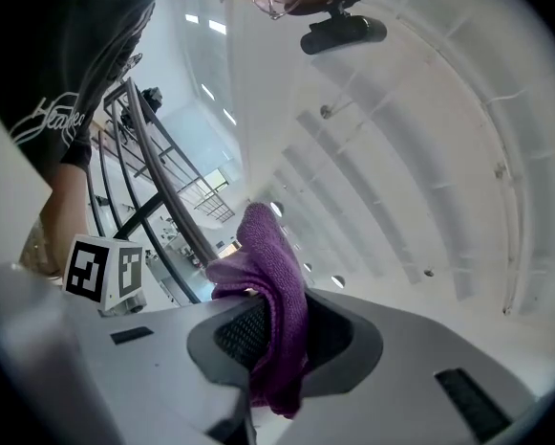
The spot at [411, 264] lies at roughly 115 in from the camera.
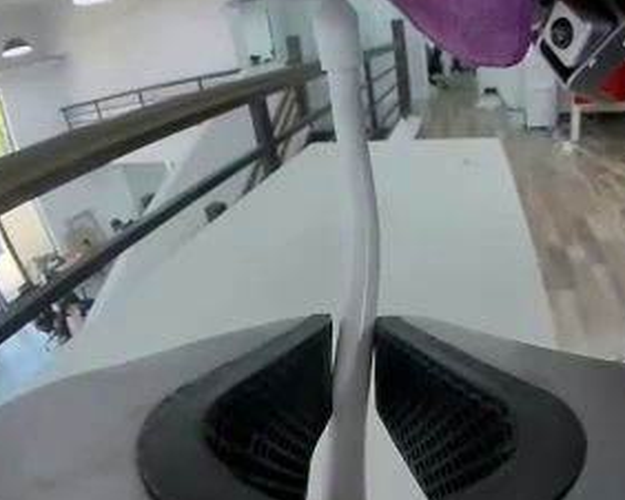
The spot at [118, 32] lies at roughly 179 in from the camera.
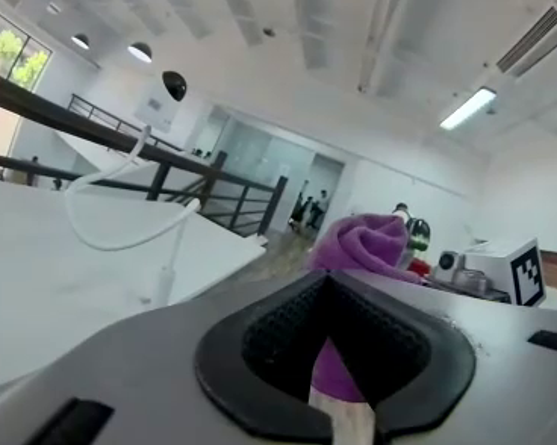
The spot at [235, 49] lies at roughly 173 in from the camera.
